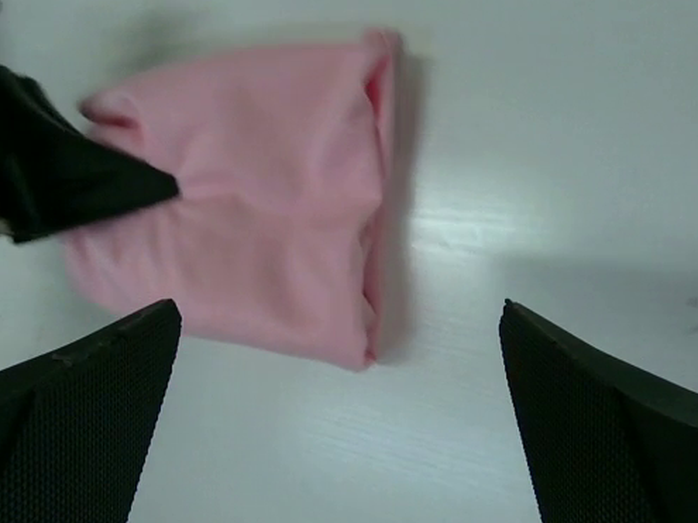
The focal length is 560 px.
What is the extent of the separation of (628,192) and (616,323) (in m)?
0.062

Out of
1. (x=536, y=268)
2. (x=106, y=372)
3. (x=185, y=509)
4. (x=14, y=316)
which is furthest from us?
(x=14, y=316)

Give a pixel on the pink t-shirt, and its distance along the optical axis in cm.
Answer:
(247, 219), 32.4 cm

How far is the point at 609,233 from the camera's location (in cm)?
25.7

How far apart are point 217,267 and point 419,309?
11.9cm

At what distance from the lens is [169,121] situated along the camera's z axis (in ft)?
1.102

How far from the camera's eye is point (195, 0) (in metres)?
0.366

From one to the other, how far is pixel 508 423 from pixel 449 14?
0.711ft

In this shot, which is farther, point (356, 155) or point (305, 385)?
point (305, 385)

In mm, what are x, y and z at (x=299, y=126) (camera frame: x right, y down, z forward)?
(-27, -75, 305)

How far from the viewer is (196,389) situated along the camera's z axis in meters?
0.395

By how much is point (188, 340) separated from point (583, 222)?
272mm

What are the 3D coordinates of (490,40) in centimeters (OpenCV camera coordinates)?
(7.2, -11.3, 27.6)

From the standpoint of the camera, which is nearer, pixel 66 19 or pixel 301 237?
pixel 301 237

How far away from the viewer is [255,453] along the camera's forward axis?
0.374 metres

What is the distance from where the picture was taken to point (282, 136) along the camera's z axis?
12.20 inches

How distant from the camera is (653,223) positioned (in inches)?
9.78

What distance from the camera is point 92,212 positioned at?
331mm
